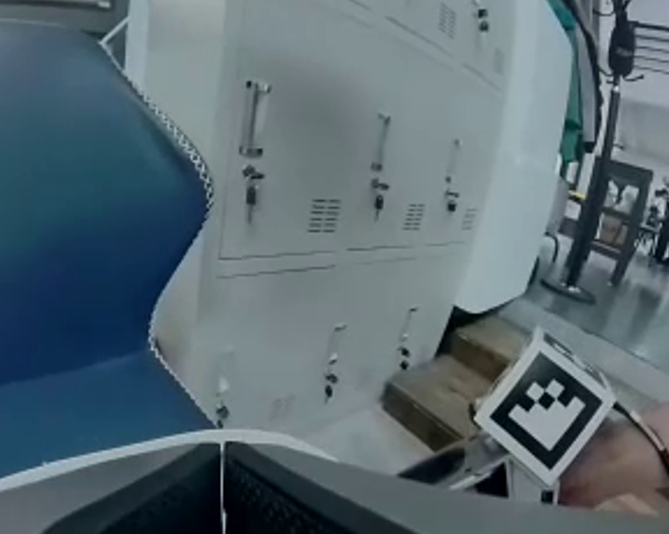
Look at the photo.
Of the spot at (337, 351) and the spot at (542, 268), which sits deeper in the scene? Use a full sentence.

In terms of distance to the camera, between the spot at (337, 351) and the spot at (542, 268) the larger belongs to the spot at (542, 268).

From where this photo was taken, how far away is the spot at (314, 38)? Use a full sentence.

The depth of the spot at (314, 38) is 52.3 cm.

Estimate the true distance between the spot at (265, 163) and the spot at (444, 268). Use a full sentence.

From the spot at (265, 163) to the spot at (444, 268) it is 71.7 cm.

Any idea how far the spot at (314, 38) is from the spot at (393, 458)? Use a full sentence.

Measured in 3D, the distance from the spot at (314, 38) to the spot at (393, 458) is 101.7 cm.

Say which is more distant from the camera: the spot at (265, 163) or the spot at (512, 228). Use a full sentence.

From the camera's viewpoint, the farther of the spot at (265, 163) and the spot at (512, 228) is the spot at (512, 228).

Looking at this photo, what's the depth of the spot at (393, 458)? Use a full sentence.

The distance from the camera to the spot at (393, 458) is 95.0 cm.

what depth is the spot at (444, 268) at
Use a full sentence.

From the viewpoint of this photo, the spot at (444, 268) is 108.6 cm away.

